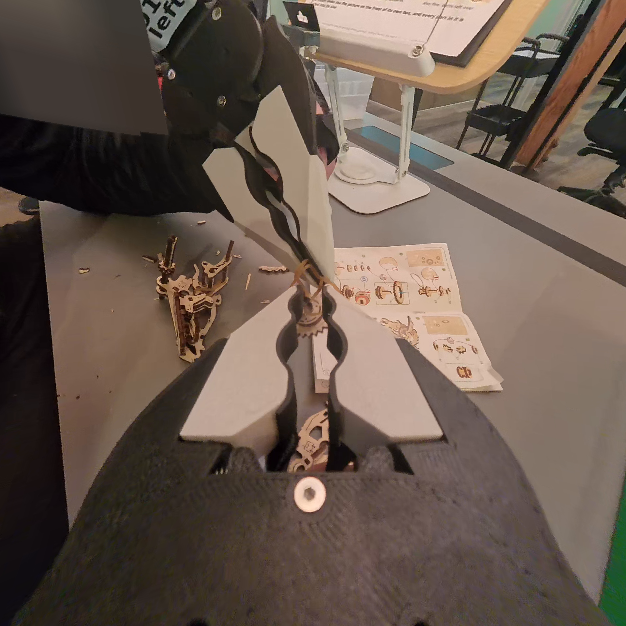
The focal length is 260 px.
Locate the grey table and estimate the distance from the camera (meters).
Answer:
[508, 338], 0.264 meters

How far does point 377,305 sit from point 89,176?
345 mm

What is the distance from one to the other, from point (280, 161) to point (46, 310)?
0.975 feet

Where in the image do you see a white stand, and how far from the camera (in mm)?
(376, 183), 460 mm

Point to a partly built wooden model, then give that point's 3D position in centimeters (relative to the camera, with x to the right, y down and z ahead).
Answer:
(189, 305), at (-10.7, -0.7, 22.9)

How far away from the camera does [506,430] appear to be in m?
0.208

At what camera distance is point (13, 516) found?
169 mm

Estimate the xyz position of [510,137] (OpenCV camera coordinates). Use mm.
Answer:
(1177, -1046, 1568)

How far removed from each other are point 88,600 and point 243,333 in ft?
0.223

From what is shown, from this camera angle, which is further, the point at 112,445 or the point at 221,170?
the point at 112,445

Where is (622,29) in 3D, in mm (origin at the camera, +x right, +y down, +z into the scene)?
(1698, -1555, 1439)

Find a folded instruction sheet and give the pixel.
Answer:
[406,305]

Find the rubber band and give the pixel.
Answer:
(303, 268)

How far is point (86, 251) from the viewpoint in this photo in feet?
1.054

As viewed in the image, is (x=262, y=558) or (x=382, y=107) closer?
(x=262, y=558)

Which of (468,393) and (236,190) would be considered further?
(468,393)

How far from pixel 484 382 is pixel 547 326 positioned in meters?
0.118

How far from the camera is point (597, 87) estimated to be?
375.4 cm

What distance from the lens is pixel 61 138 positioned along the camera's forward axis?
270 mm

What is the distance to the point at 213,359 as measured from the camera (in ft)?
0.278

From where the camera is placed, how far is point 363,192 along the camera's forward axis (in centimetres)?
43.5

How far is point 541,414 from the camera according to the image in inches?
8.52
